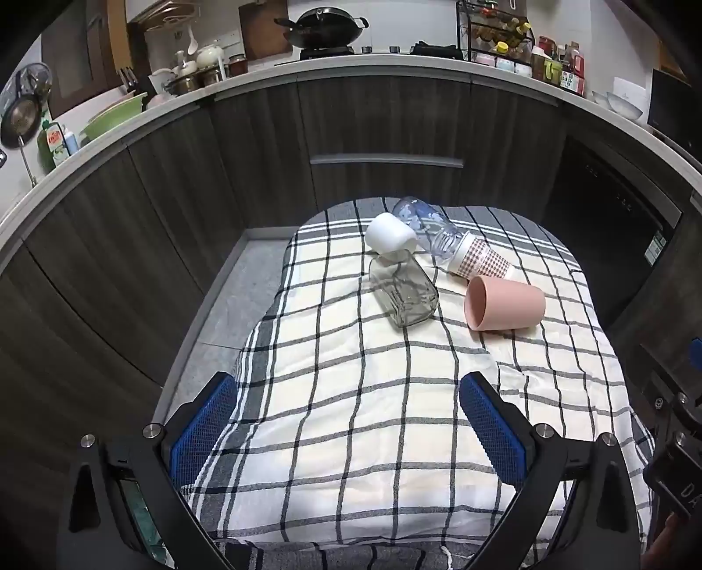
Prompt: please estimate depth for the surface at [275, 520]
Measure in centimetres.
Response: It's 20.1 cm away.

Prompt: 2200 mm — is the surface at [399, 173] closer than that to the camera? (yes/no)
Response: yes

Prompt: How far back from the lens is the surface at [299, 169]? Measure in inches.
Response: Maybe 38.5 in.

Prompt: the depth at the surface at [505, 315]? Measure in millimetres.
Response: I'd say 300 mm.

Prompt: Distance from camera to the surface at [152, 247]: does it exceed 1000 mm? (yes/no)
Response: no

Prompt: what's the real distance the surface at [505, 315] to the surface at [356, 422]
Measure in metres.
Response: Around 0.224 m.

